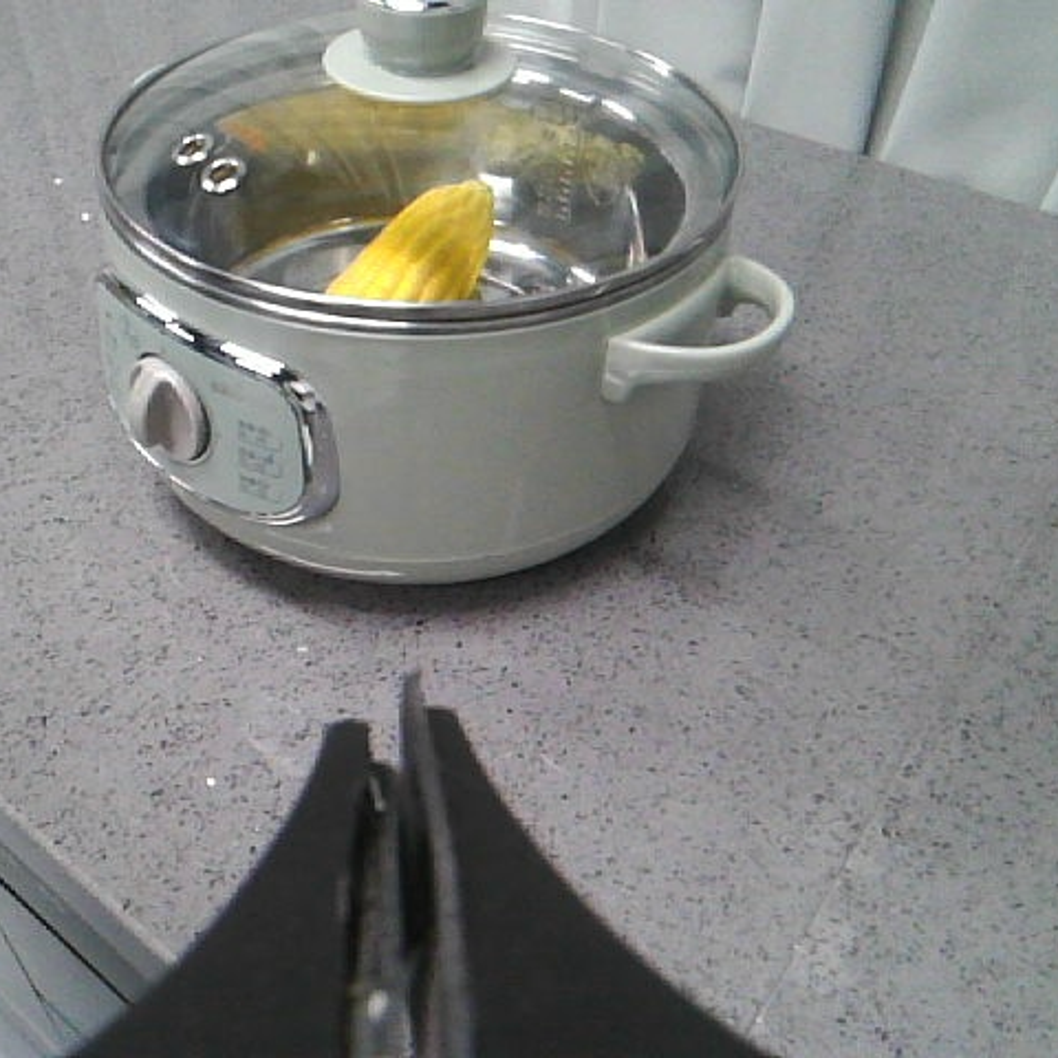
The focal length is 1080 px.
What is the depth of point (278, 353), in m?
0.345
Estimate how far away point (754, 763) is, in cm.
37.5
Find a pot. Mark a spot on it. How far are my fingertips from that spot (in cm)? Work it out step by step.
Where the fingertips would meet: at (402, 801), depth: about 11.7 cm
Pot: at (426, 375), depth: about 33.9 cm
Ahead = object depth - fingertip depth = 33.9 - 11.7 = 22.2 cm
Right of the fingertips: about 1.3 cm
Down from the fingertips: about -7.2 cm
Straight-line distance = sqrt(ahead^2 + right^2 + down^2) = sqrt(22.2^2 + 1.3^2 + (-7.2)^2) = 23.4 cm
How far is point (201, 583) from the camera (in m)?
0.435
